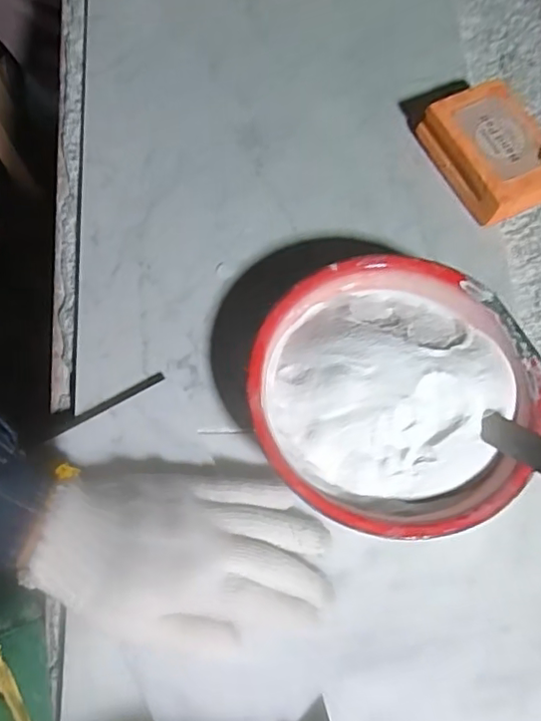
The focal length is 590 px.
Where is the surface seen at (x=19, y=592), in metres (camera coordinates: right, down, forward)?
(-0.154, 0.142, 0.331)

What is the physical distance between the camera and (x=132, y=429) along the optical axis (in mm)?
373

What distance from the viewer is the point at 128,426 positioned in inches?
14.70

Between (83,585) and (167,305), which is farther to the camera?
(167,305)

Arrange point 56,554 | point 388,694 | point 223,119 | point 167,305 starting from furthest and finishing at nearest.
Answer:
point 223,119, point 167,305, point 388,694, point 56,554

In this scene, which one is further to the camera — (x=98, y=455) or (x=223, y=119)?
(x=223, y=119)

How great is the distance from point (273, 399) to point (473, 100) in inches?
10.31

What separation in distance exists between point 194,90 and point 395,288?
0.237 metres

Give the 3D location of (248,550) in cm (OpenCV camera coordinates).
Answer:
(-1.4, 10.8, 32.5)

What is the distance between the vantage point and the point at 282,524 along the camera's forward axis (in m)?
0.343

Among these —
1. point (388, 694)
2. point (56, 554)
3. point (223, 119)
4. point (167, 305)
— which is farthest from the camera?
point (223, 119)

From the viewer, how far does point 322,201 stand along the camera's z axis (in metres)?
0.446

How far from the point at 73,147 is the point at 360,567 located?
381 millimetres

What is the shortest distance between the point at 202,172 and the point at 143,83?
3.94 inches

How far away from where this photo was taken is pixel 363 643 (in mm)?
348

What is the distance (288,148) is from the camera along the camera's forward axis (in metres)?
0.455

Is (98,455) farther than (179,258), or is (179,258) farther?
(179,258)

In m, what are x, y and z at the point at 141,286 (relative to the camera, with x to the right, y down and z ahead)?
(-0.095, -0.052, 0.416)

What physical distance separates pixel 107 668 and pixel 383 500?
189 millimetres

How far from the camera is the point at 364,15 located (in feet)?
1.588

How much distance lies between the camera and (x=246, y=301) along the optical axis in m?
0.419

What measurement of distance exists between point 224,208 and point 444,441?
0.223m

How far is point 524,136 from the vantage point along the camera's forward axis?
0.443 metres
